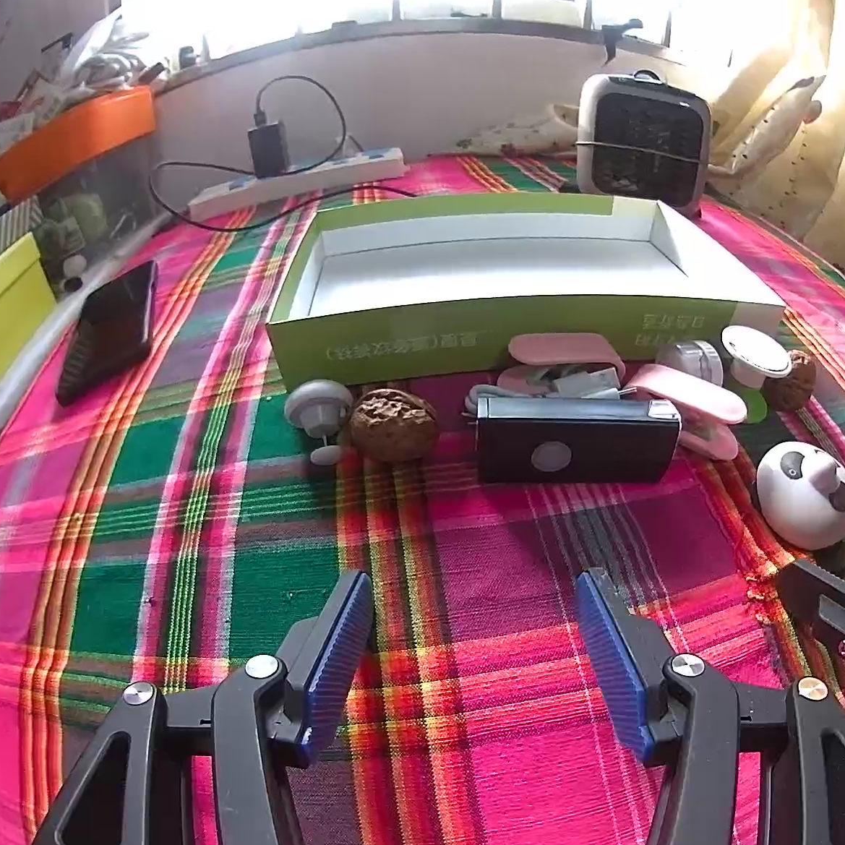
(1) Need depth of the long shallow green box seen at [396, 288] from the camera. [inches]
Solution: Approx. 9.0 in.
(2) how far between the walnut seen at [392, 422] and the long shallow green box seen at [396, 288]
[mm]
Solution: Approx. 123 mm.
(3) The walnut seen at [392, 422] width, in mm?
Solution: Approx. 30 mm.
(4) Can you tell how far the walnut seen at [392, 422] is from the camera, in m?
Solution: Approx. 0.141 m.
